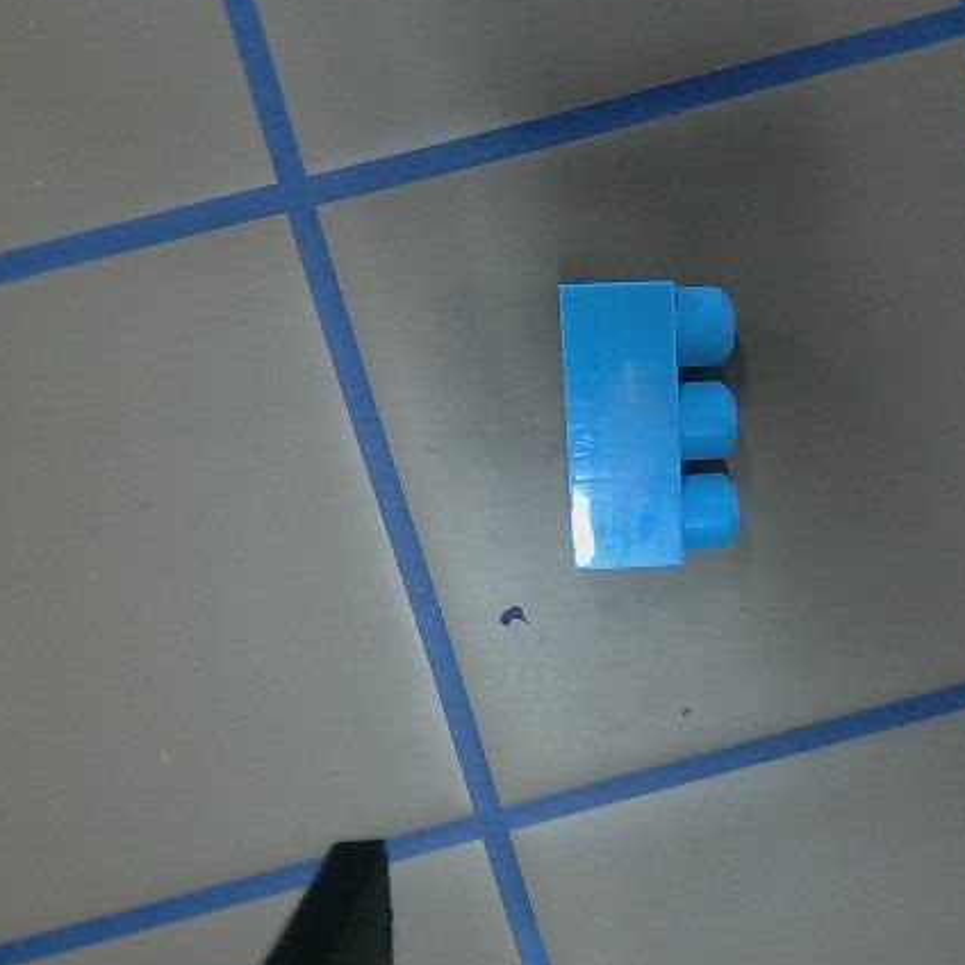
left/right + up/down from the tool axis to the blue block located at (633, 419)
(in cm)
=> 1.5 to the left and 5.6 up
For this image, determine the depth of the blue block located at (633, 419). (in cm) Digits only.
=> 34.2
